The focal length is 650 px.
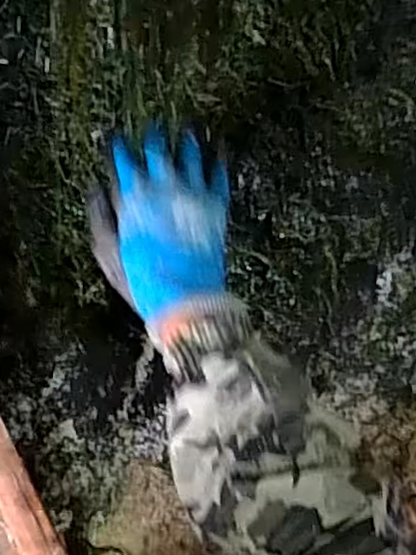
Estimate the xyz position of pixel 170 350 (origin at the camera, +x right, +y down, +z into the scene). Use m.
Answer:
(-0.027, 0.051, 0.438)

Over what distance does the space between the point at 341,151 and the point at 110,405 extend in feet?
1.129

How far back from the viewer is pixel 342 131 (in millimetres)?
667

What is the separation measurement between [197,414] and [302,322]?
28.6cm

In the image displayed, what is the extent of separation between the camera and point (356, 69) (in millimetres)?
695

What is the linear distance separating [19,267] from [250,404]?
37.6 centimetres

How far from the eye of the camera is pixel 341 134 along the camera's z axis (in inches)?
26.27

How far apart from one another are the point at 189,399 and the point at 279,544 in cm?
10.3

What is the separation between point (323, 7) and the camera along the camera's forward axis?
69.4 centimetres

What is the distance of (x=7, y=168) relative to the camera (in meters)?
0.713

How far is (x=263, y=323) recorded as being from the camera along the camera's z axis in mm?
652

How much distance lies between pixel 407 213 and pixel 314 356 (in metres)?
0.195

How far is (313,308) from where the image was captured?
676mm

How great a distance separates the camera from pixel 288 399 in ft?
1.274

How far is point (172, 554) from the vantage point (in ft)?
1.903

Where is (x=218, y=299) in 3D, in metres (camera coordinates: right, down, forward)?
(0.006, 0.017, 0.444)

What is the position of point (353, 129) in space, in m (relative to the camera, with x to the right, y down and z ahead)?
(0.141, -0.143, 0.667)
